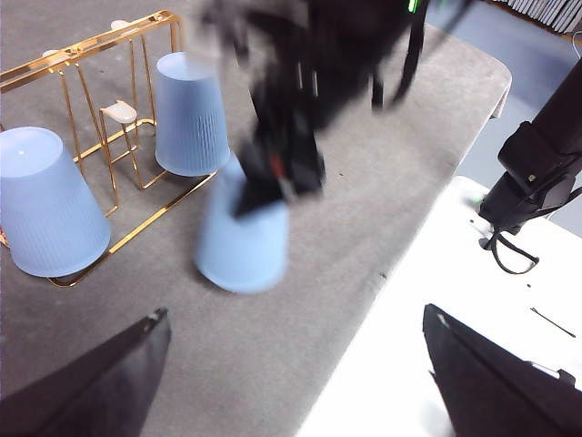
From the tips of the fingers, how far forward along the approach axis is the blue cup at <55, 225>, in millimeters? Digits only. 201
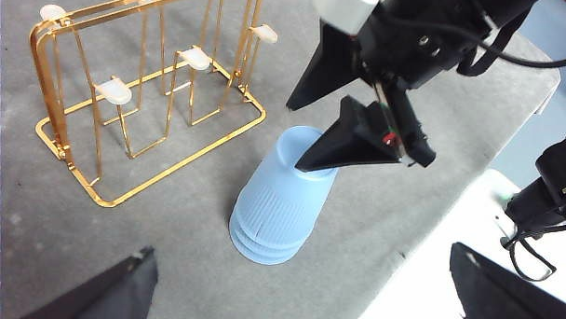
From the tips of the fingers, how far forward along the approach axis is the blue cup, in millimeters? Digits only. 224
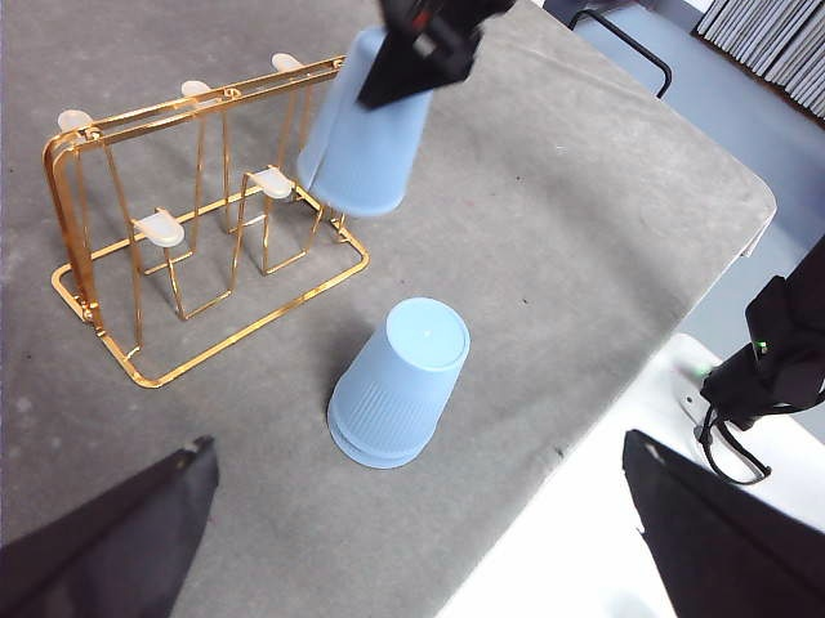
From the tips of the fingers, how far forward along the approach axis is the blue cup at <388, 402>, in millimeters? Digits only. 233
